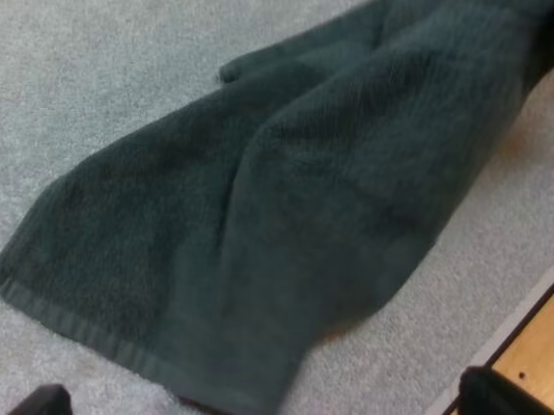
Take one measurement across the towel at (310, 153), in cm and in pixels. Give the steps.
Actual size ≈ 17.7 cm
Edge pixels: (223, 66), (418, 261)
Size in pixels = sqrt((418 - 223)^2 + (261 - 66)^2) = 276 px
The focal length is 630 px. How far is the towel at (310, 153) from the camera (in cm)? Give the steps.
Distance = focal length * actual size / size in pixels = 630 * 17.7 / 276 = 40.4 cm
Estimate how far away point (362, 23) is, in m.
0.43
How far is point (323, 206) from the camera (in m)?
0.37
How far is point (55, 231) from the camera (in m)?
0.37
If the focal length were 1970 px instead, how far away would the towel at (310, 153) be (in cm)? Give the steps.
Distance = focal length * actual size / size in pixels = 1970 * 17.7 / 276 = 126.3 cm
